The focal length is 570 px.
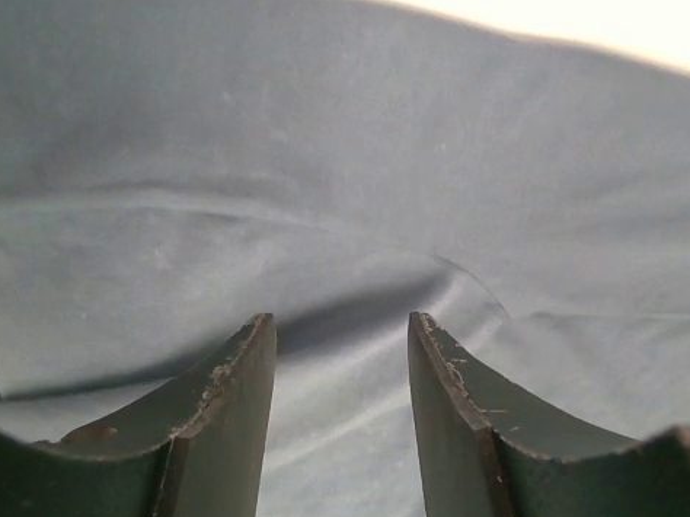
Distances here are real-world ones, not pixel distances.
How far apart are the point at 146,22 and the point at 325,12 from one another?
0.192 ft

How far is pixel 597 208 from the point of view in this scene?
10.16 inches

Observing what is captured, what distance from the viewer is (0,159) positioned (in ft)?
0.579

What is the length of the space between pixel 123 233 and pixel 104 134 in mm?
35

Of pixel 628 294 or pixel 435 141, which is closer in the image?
pixel 435 141

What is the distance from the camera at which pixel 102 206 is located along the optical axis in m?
0.189

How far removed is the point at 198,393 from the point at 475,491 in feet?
0.148

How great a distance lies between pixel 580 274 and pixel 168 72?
0.669 ft

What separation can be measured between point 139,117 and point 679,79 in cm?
22.7

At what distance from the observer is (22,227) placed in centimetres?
18.7

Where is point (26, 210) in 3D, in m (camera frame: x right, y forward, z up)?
(-0.105, 0.184, 0.016)

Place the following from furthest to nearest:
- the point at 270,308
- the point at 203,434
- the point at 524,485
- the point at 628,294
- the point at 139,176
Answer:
the point at 628,294 → the point at 270,308 → the point at 139,176 → the point at 203,434 → the point at 524,485

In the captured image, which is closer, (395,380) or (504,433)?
(504,433)

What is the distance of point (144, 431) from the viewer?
0.074 meters

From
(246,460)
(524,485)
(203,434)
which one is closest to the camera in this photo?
(524,485)

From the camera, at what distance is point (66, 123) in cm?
17.6

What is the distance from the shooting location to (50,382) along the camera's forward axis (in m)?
0.210

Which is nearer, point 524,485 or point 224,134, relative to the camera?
point 524,485

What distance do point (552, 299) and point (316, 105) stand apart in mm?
151

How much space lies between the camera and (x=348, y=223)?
0.724ft

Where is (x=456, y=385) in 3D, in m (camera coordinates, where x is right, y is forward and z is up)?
(0.019, 0.096, -0.021)

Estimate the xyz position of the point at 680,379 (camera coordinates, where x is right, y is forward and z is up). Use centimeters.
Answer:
(19.7, 32.8, -7.1)

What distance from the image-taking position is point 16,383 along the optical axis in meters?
0.207
